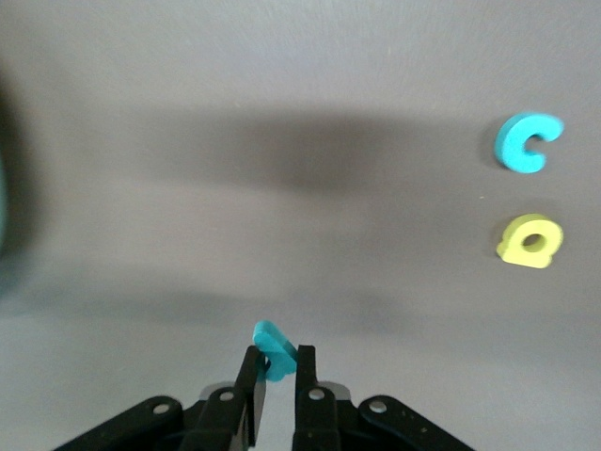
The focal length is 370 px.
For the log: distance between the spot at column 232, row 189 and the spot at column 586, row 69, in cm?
15.6 centimeters
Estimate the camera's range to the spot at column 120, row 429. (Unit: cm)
9.9 centimeters
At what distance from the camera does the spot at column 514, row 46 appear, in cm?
14.3 centimeters
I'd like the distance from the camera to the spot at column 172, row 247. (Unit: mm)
186 millimeters
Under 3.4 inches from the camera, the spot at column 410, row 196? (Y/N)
N
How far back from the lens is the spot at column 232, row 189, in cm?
17.2 centimeters
